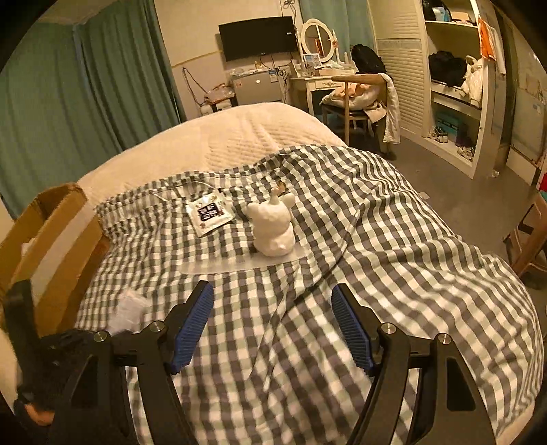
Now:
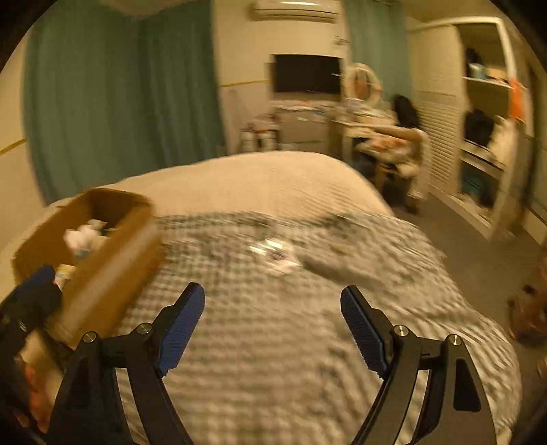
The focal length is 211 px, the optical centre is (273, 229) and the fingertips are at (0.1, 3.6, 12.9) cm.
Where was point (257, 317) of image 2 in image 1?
[187, 284]
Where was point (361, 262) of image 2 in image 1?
[309, 200]
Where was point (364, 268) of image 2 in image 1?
[313, 207]
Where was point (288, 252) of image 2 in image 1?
[223, 206]
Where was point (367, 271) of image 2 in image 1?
[318, 210]
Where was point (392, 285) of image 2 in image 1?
[353, 224]
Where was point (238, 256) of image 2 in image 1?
[171, 221]
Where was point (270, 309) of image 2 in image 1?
[201, 273]
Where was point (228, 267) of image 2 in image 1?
[161, 235]
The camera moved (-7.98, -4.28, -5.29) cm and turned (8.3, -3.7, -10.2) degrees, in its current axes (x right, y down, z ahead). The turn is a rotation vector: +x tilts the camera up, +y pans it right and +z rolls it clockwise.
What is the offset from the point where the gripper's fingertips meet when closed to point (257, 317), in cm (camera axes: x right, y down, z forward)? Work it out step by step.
Match in image 1: (187, 284)
Lens distortion: too large to triangulate
Depth by eye: about 28.2 cm
Right of the camera: about -2.2 cm
Down from the camera: about 12.5 cm
Offset = (right, down, depth) - fingertips = (-2.2, 12.5, 28.2) - (0.1, 3.6, 12.9) = (-2.3, 8.9, 15.3) cm
Between the fingers? no
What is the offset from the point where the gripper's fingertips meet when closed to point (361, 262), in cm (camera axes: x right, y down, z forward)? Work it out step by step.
Match in image 1: (309, 200)
Lens distortion: too large to triangulate
Depth by eye: about 33.5 cm
Right of the camera: about 15.0 cm
Down from the camera: about 5.6 cm
Offset = (right, down, depth) - fingertips = (15.0, 5.6, 33.5) - (0.1, 3.6, 12.9) = (14.9, 2.0, 20.6) cm
Between the fingers? no
